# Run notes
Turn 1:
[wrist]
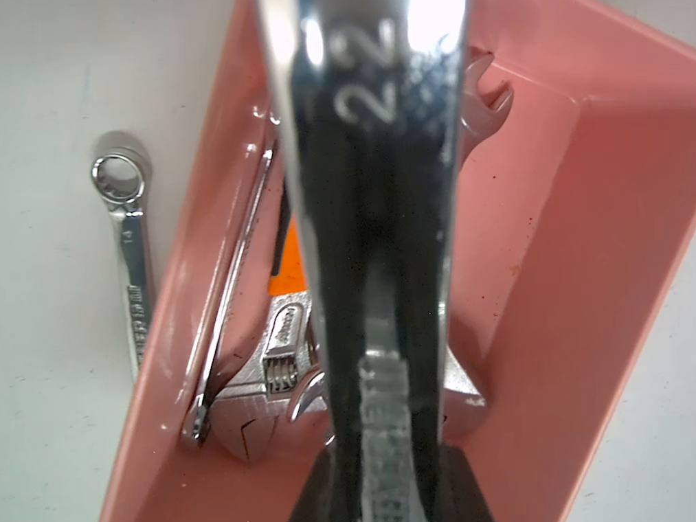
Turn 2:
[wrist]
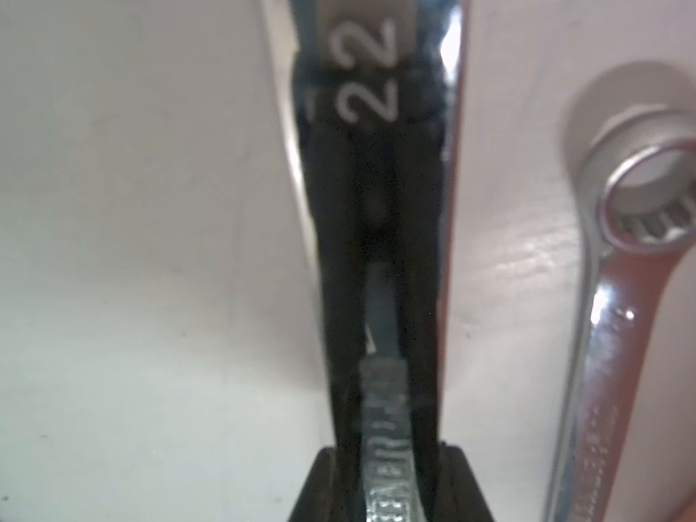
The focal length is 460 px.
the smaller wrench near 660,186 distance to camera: 7 centimeters.
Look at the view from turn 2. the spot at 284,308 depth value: 10 centimeters.
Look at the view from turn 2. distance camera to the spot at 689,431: 11 centimeters.
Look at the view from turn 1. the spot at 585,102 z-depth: 20 centimeters.
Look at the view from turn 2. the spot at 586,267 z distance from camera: 9 centimeters.
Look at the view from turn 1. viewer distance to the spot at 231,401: 23 centimeters.
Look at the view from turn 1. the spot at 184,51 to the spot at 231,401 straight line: 15 centimeters.
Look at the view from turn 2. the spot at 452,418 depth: 11 centimeters.
